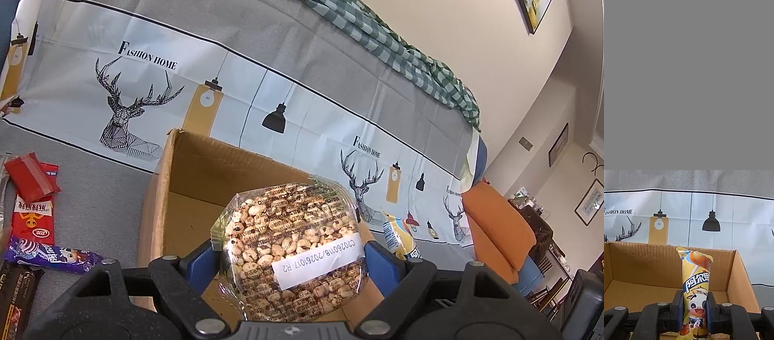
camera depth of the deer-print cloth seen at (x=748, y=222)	59.7 centimetres
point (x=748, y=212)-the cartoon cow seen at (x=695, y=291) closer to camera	the cartoon cow seen at (x=695, y=291)
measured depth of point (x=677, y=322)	9.4 centimetres
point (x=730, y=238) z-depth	60.2 centimetres
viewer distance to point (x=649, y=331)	7.1 centimetres
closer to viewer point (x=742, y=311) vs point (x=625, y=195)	point (x=742, y=311)
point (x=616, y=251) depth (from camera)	39.4 centimetres
